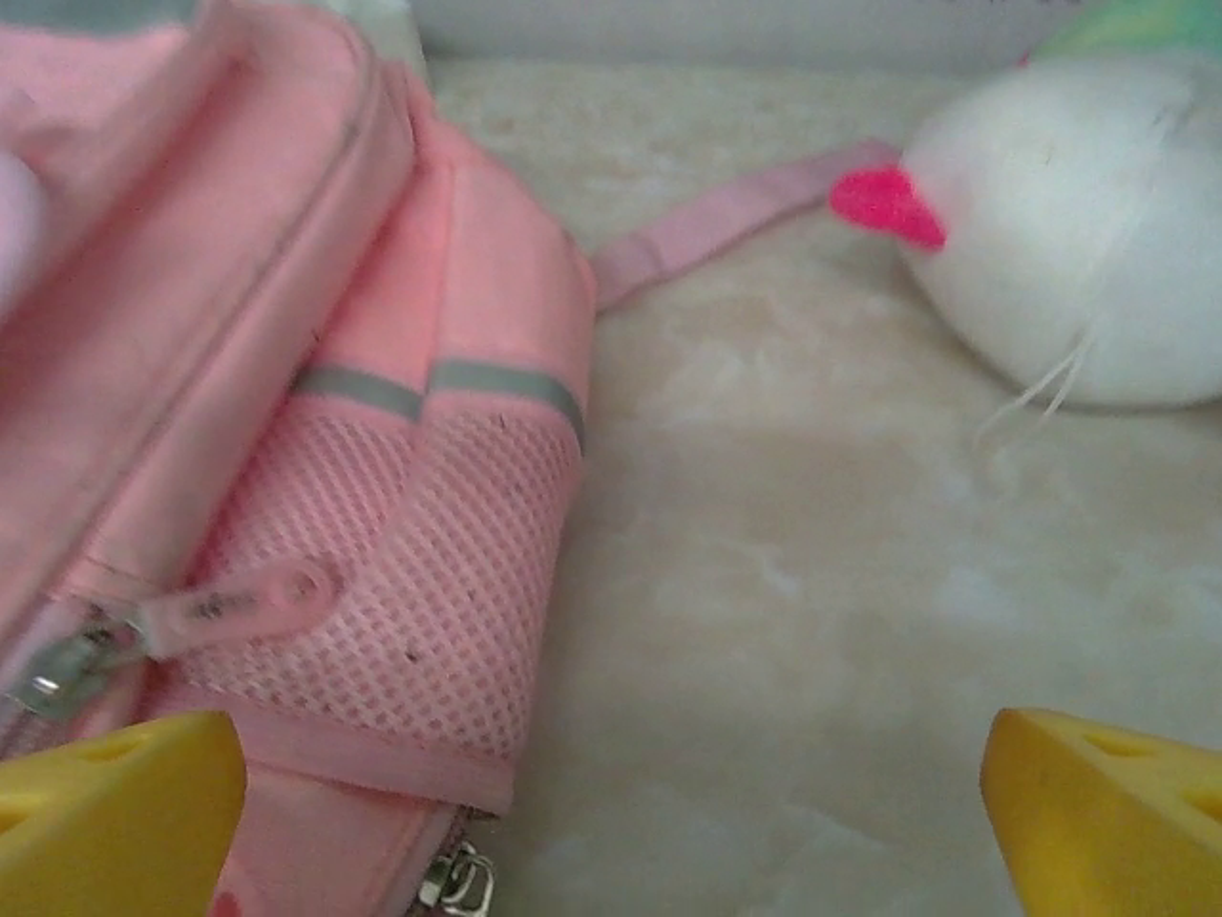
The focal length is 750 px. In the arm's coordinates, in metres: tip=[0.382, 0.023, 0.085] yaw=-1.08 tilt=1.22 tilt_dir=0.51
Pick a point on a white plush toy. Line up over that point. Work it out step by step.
White plush toy: at (1089, 249)
Going straight down, the gripper lands at: (626, 902)
Gap right in the picture ≈ 0.119 m
Gap up in the picture ≈ 0.129 m
Picture right, in the arm's axes = (cos(yaw), sin(yaw)) = (cos(-1.08), sin(-1.08)) = (0.471, -0.882)
Picture up, in the arm's axes = (-sin(yaw), cos(yaw)) = (0.882, 0.471)
Move = gap right · picture right + gap up · picture up = 0.119 · (0.471, -0.882) + 0.129 · (0.882, 0.471) = (0.170, -0.044) m
Target = tip + move = (0.382, 0.023) + (0.170, -0.044) = (0.552, -0.021) m
Distance to move = √(0.170² + (-0.044)²) = 0.176 m
Lined up already (within 0.02 m)? 0.176 ≥ 0.02, so no
